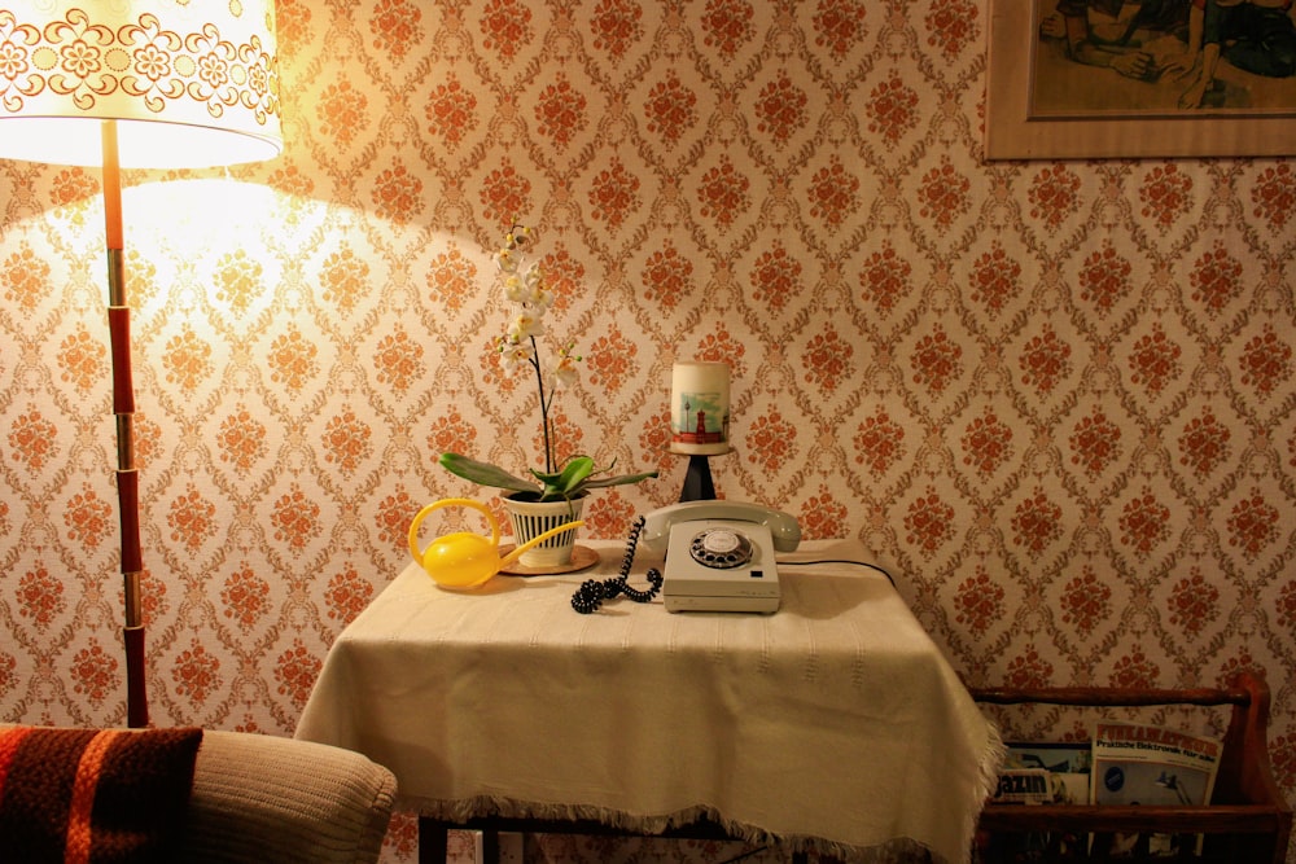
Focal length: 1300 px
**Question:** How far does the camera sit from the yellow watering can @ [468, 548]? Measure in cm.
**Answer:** About 194 centimeters.

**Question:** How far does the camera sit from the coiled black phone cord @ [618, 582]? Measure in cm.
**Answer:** About 193 centimeters.

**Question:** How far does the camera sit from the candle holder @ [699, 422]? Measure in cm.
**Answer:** About 203 centimeters.

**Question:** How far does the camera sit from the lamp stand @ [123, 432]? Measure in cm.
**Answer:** About 199 centimeters.

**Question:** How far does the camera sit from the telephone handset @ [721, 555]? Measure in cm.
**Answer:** About 189 centimeters.

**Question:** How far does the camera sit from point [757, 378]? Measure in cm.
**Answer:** About 222 centimeters.

